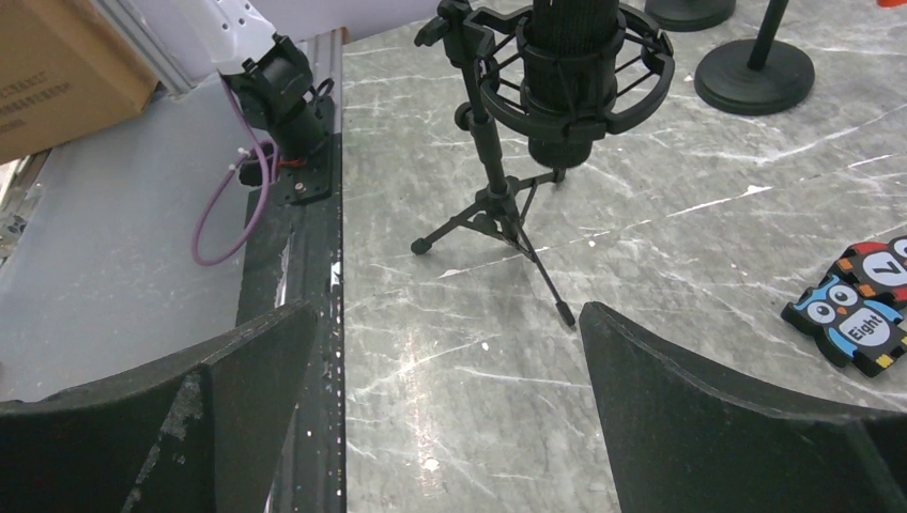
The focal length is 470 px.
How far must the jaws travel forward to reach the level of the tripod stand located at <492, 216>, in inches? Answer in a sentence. The axial distance from the jaws to the tripod stand located at <492, 216> is 8 inches.
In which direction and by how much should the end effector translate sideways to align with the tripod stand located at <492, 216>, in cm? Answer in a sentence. The left/right displacement of the tripod stand located at <492, 216> relative to the tool tip is 3 centimetres to the right.
